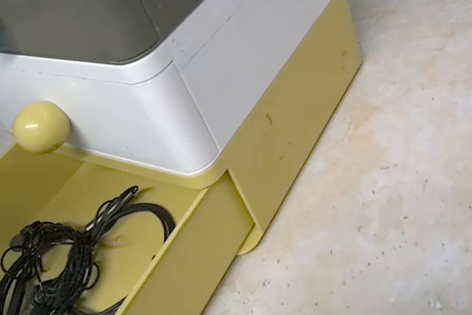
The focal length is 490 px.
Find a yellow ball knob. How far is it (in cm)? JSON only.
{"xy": [40, 123], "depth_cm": 27.5}
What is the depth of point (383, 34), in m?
0.449
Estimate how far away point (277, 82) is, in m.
0.303
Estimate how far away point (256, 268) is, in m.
0.301
